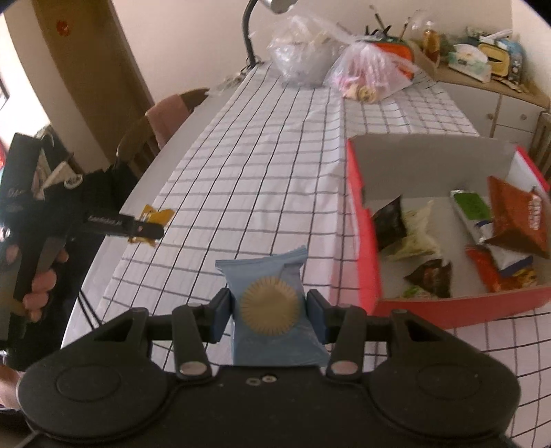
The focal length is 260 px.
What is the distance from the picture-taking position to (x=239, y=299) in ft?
0.398

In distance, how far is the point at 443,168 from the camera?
0.946 ft

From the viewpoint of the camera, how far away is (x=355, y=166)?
24.6 cm

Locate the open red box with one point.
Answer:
(362, 221)

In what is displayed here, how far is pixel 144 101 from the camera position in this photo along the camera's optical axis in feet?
7.378

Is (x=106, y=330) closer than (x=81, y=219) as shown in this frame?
Yes

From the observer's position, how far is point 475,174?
28.2 cm

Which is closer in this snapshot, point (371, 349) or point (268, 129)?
point (371, 349)

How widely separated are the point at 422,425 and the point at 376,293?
5.49 inches

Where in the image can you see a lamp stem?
(246, 33)

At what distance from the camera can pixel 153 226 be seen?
24.5 centimetres

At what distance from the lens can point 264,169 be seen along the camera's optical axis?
0.449 m

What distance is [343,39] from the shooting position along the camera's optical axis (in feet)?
1.522

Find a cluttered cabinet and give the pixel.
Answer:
[515, 114]

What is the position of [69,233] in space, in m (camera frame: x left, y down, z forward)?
(0.170, -0.001, 0.166)

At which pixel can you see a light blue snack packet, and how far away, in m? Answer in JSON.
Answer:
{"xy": [272, 310], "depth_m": 0.119}

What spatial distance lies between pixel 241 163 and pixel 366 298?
35.2 cm

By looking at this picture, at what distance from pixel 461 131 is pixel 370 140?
1.159 ft

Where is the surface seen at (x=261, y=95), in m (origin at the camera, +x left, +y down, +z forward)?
(0.029, -0.420, 0.693)

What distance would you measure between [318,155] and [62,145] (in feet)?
6.561

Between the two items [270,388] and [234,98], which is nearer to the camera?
[270,388]
